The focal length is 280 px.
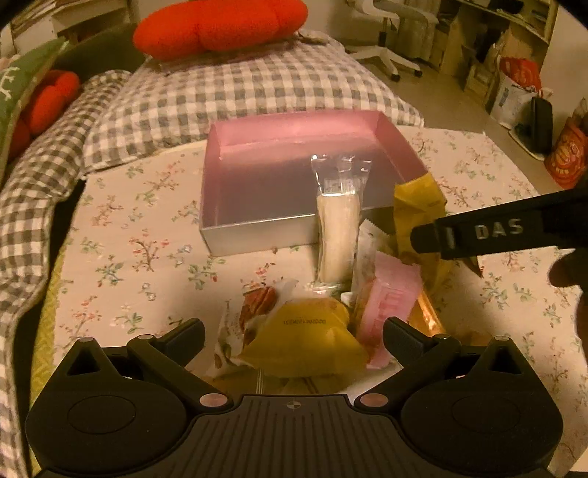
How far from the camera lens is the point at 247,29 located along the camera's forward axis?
0.346 m

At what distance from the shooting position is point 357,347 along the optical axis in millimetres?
151

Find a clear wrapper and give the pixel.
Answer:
(338,235)

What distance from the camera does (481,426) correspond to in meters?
0.042

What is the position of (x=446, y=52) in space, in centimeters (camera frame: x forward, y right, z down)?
(146.2, 118.0, -157.0)

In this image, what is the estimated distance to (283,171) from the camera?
0.346 meters

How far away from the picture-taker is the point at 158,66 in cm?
44.8

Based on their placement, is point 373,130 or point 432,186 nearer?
point 432,186

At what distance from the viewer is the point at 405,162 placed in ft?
1.071

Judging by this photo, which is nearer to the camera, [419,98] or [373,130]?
[373,130]

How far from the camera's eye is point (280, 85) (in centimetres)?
37.1

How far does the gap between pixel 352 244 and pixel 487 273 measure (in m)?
0.179

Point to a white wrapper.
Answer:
(257,305)

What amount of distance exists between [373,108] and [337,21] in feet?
6.458

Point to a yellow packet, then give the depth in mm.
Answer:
(304,339), 148 mm

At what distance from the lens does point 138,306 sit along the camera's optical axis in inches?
9.44

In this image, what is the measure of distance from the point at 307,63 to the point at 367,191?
0.289 m

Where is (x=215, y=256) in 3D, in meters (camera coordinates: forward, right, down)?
(0.273, -0.082, 0.002)

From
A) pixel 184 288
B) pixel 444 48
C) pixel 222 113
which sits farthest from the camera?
pixel 444 48

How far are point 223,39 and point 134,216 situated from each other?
1.090 feet
